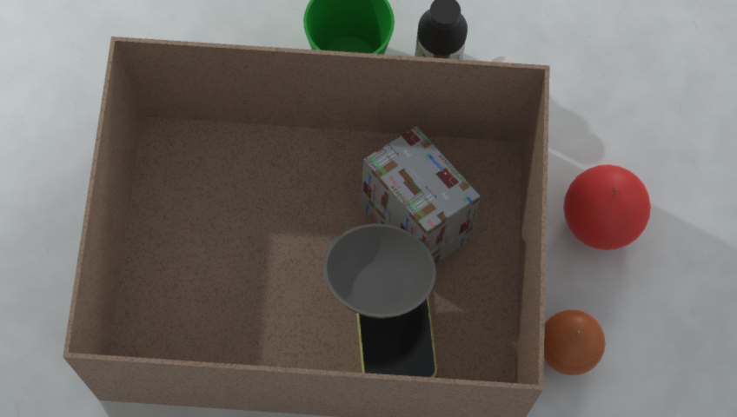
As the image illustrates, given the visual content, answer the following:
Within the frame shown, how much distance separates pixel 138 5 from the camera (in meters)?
1.402

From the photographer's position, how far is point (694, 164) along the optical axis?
1.348m

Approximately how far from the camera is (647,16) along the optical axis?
1.407 m

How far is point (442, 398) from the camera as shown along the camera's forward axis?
3.758 ft

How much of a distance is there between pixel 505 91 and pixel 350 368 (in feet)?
0.995

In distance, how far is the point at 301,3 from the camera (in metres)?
1.405

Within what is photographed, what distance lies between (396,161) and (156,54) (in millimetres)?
244

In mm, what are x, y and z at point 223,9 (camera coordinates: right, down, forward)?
(-154, -213, 1402)

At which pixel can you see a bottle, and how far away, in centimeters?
(441, 31), 128.3 centimeters

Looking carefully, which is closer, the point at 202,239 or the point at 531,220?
the point at 531,220

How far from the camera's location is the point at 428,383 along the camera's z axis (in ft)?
3.596

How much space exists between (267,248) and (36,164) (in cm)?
25.4

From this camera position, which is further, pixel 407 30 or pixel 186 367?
pixel 407 30

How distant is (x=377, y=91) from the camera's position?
1.261 meters

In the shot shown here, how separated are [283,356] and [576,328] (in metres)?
0.281

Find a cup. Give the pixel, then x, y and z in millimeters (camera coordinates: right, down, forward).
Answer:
[349, 25], at (-19, -191, 1371)

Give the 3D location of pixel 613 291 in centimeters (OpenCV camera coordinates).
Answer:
(24.2, 8.2, 129.9)

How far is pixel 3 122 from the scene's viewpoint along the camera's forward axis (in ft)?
4.435

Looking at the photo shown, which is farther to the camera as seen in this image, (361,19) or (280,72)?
(361,19)
